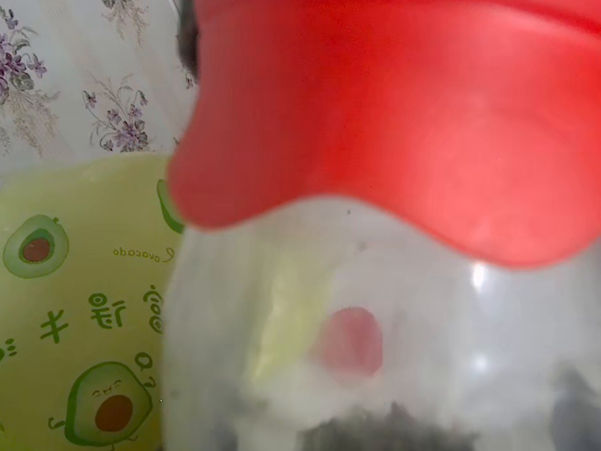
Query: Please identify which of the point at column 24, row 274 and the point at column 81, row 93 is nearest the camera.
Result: point at column 24, row 274
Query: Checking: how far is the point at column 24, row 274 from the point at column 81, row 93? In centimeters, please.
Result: 39.3
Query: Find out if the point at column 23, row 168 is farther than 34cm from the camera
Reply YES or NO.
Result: YES
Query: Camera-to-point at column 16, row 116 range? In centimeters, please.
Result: 61.6
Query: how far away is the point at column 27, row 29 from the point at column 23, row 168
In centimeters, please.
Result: 15.9
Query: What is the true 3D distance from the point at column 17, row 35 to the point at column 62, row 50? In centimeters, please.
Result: 5.8
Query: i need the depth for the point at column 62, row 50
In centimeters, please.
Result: 65.3
